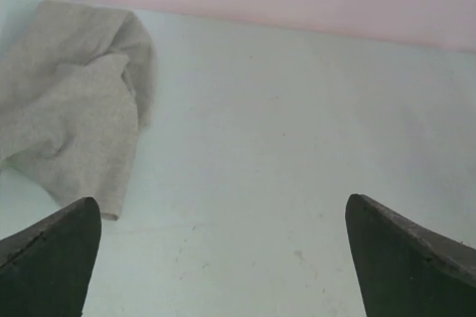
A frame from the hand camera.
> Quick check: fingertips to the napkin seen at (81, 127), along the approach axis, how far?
Approx. 266 millimeters.
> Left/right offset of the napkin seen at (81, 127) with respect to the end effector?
Roughly 166 millimeters to the left for the napkin seen at (81, 127).
